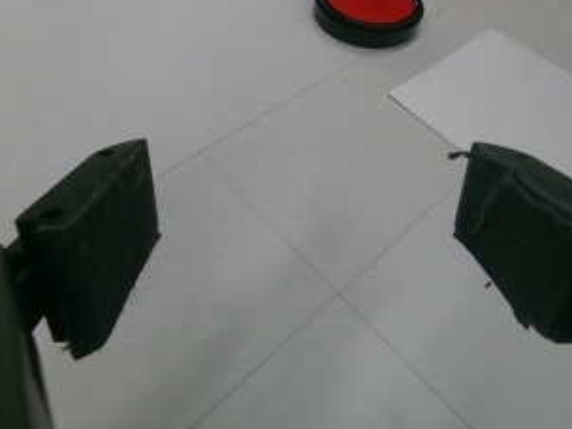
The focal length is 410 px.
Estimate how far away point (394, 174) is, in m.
0.196
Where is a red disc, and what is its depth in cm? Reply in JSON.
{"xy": [369, 0], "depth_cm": 25.5}
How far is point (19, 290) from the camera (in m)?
0.067
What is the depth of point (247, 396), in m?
0.138
